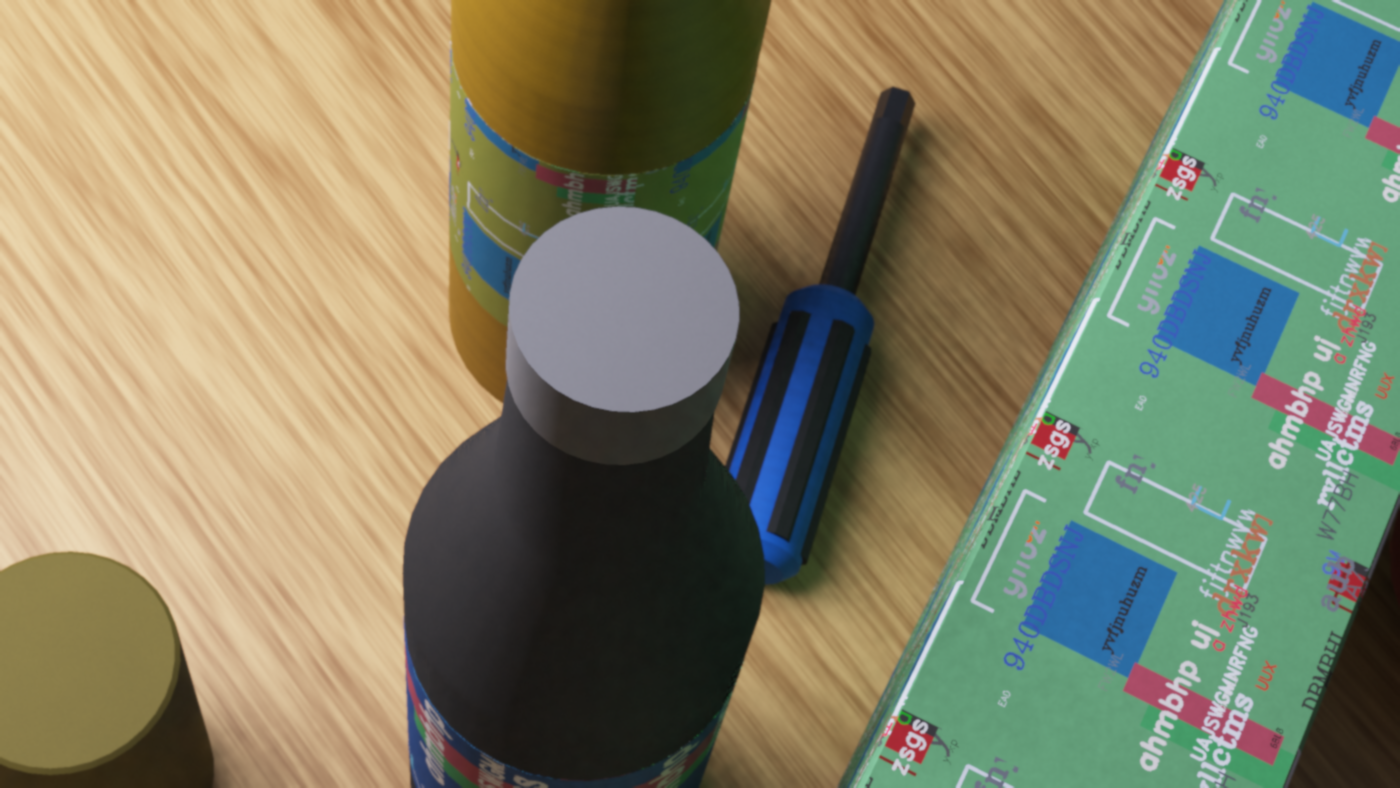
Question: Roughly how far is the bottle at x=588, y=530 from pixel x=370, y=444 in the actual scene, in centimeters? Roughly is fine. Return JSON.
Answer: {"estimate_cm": 22}

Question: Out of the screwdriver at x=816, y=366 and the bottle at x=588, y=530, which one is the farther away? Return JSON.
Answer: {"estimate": "screwdriver"}

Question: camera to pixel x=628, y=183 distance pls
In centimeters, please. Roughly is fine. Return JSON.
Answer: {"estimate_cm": 46}

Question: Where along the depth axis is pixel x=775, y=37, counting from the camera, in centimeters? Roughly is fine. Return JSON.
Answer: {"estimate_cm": 61}

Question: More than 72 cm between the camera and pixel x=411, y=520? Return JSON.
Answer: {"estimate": false}

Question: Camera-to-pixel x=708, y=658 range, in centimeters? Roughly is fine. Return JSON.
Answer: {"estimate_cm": 38}

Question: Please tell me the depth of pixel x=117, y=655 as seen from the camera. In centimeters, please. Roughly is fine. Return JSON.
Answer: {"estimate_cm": 44}

